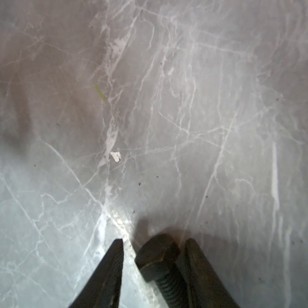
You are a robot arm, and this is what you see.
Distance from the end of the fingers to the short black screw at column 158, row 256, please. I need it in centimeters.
Around 1.2 centimeters
